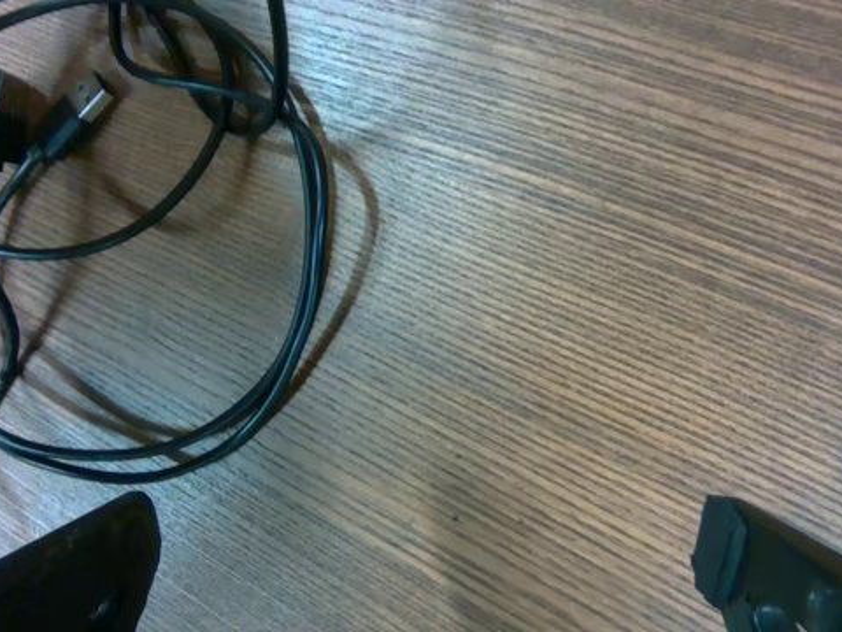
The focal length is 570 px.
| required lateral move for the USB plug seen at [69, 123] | Left |
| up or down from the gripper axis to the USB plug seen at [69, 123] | Up |
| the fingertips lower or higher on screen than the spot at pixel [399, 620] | Higher |
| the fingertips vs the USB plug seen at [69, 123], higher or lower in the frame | Lower |
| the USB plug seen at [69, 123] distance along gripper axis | 116 millimetres |
